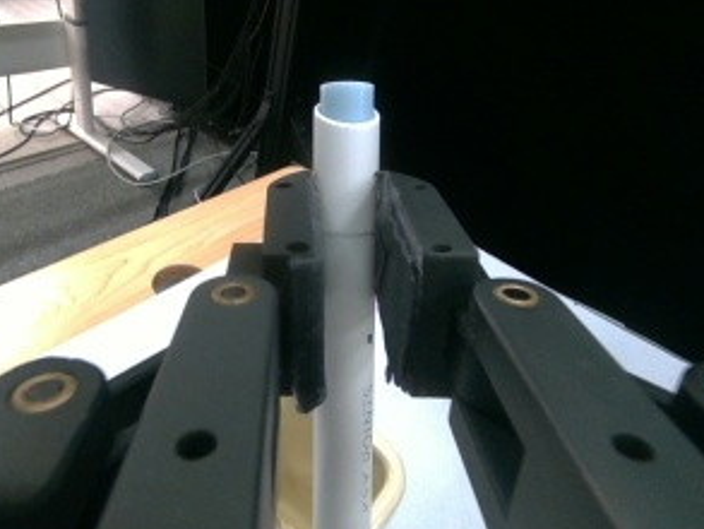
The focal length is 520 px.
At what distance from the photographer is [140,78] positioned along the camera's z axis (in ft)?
6.053

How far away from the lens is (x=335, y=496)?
13.4 cm

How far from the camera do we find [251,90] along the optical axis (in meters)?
1.659

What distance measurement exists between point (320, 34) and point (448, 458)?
122.4 centimetres

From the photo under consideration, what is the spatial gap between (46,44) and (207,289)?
1790mm

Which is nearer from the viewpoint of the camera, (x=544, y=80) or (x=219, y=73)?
(x=544, y=80)

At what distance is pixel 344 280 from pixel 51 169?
5.757 feet

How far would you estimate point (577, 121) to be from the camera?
92.9 cm

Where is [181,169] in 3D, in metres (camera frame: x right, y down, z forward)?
(-0.578, -0.321, 1.723)

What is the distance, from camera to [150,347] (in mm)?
353

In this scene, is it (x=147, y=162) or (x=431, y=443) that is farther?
(x=147, y=162)

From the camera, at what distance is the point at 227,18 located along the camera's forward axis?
1622 mm

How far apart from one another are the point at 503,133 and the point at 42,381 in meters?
1.059

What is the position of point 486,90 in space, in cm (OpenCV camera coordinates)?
(25.7, -33.7, 103.1)

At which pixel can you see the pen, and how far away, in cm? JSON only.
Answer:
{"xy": [344, 292], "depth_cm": 11.4}

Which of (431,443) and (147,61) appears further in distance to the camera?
(147,61)

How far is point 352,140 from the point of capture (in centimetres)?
10.5

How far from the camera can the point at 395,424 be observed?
353 millimetres
